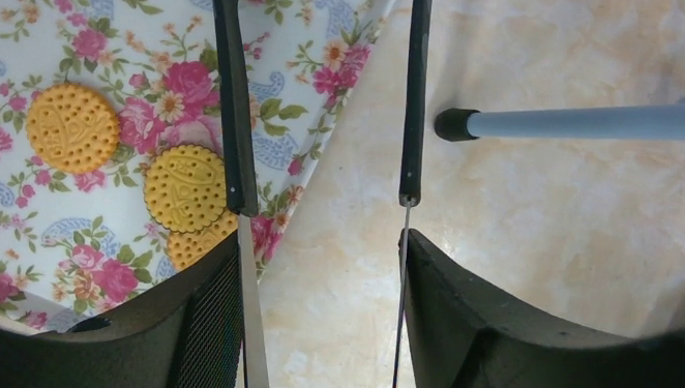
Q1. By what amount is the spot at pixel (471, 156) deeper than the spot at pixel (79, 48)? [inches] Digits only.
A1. 2

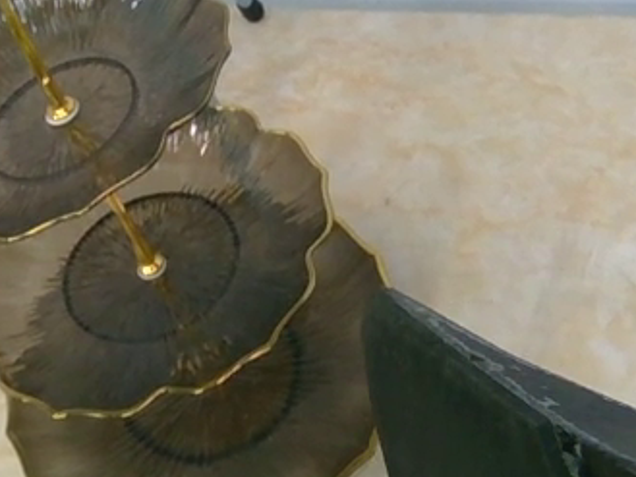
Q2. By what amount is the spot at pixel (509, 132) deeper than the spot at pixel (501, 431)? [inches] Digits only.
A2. 21

